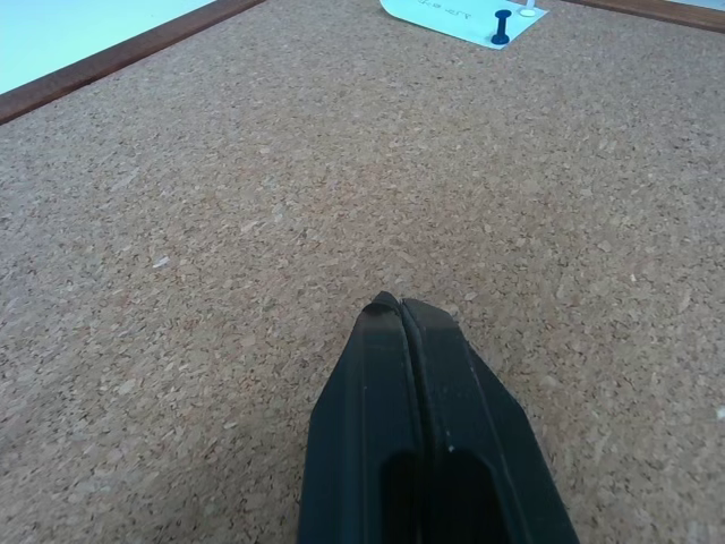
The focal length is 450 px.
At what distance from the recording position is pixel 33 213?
0.136m

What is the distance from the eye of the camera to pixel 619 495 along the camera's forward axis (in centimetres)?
8.4

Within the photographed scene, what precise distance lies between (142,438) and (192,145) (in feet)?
0.335

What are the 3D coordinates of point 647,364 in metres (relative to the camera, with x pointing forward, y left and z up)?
(0.100, -0.064, -0.019)

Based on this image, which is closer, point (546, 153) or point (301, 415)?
point (301, 415)

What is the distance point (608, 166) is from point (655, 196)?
1.7 centimetres

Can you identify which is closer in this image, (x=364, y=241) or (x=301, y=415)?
(x=301, y=415)

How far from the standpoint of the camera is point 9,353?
106 mm

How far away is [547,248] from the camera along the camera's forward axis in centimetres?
12.1

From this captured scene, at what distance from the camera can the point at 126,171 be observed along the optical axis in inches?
5.81

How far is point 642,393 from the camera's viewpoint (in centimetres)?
9.5

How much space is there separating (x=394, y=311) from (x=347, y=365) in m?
0.019

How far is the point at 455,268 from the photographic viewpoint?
0.387 ft

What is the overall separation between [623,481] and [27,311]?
143 millimetres

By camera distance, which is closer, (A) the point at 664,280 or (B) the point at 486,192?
(A) the point at 664,280

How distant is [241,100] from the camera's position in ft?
0.564

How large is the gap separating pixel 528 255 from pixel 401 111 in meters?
0.077

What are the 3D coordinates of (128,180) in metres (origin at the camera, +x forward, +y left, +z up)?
(0.144, 0.077, 0.032)

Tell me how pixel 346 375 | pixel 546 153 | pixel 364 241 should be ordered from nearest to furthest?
1. pixel 346 375
2. pixel 364 241
3. pixel 546 153

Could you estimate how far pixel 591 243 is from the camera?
0.122 m

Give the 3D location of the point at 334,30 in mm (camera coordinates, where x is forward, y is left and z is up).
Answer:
(208, 14, 118)

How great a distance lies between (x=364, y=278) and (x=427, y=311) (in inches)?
1.07

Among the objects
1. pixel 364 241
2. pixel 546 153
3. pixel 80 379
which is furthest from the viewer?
pixel 546 153
